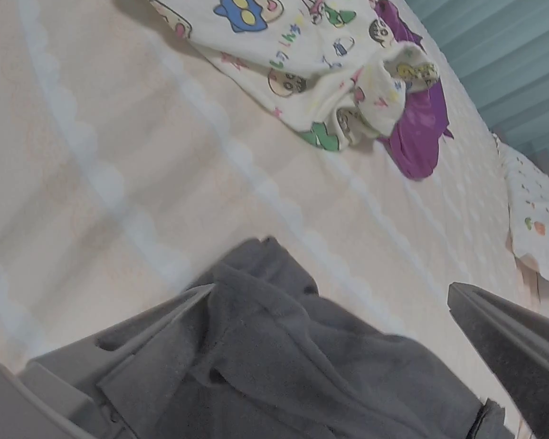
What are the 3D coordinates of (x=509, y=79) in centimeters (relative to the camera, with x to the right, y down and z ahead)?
(124.2, -71.5, 78.6)

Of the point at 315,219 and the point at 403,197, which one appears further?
the point at 403,197

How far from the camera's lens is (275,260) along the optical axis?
13.5 cm

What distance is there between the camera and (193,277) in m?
0.14

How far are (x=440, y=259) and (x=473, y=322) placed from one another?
0.824ft

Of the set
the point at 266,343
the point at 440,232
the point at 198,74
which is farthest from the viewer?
the point at 440,232

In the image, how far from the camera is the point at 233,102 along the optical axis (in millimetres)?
168

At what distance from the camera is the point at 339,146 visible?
0.21 meters

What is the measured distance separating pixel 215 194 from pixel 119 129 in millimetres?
68

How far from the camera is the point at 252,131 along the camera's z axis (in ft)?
0.57

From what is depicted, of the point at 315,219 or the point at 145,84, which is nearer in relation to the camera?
the point at 145,84

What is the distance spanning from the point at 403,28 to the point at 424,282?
1.132 ft

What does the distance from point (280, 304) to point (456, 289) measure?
78mm

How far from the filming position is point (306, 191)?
187 mm

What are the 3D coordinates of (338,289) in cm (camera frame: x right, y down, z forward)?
(4.6, 5.4, 18.2)

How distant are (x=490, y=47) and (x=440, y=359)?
1.49 m

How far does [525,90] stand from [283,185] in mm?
1583

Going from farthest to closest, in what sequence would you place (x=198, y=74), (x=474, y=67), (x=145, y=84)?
(x=474, y=67), (x=198, y=74), (x=145, y=84)

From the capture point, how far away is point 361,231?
0.21m

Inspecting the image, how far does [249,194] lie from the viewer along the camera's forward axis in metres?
0.16

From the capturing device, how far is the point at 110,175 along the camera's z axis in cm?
12.3

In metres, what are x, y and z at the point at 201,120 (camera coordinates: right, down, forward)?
(-0.050, -0.062, 0.153)

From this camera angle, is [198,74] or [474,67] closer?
[198,74]
